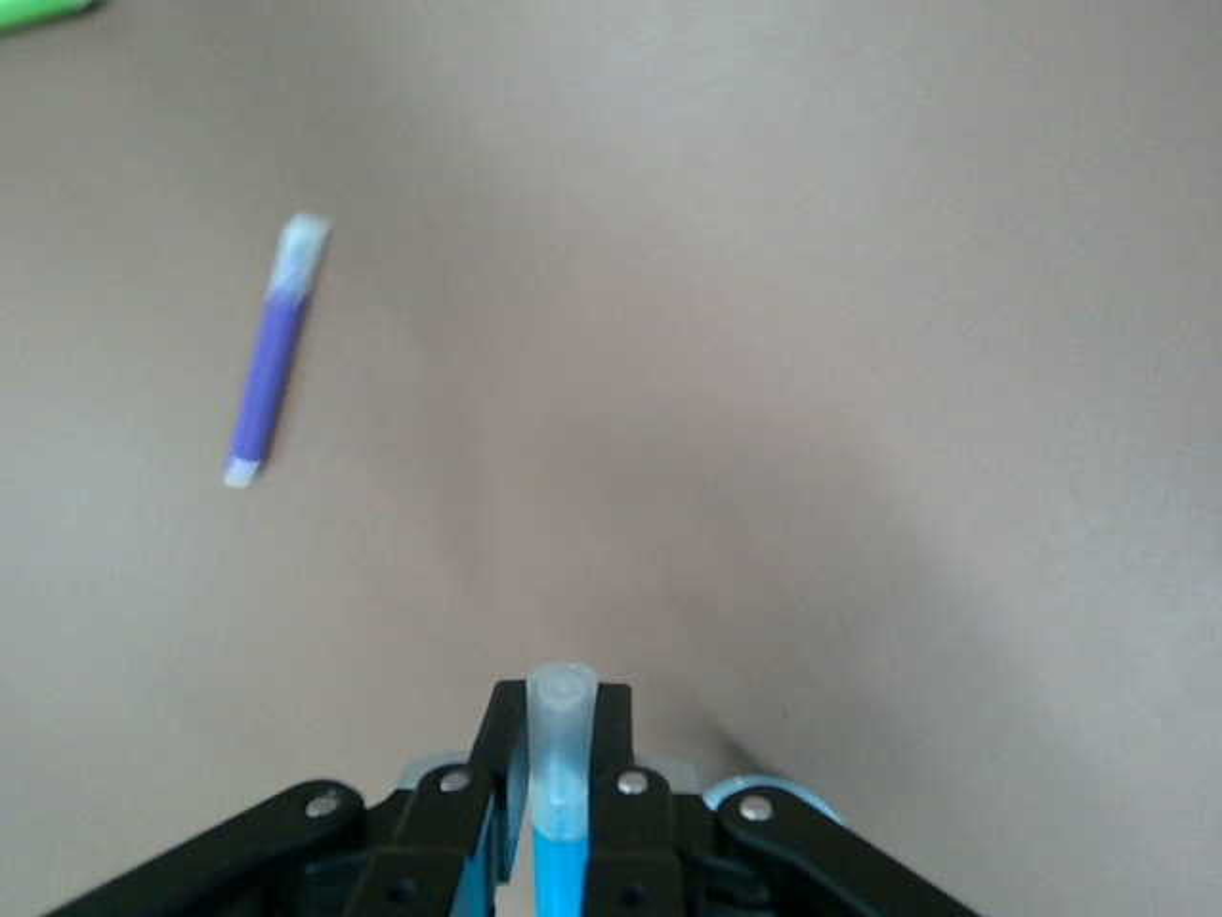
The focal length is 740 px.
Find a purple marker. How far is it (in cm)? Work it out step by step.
Pixel: (273, 354)
Endpoints: (241, 485), (309, 214)
Span in pixels = sqrt((309 - 241)^2 + (485 - 214)^2) = 279 px
Physical span ≈ 14.0 cm
Distance from the camera = focal length * physical span / span in pixels = 740 * 14.0 / 279 = 37.1 cm
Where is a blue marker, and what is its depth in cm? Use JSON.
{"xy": [554, 860], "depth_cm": 15.9}
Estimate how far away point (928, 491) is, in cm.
30.6
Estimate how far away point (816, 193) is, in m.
0.288
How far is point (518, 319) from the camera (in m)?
0.324
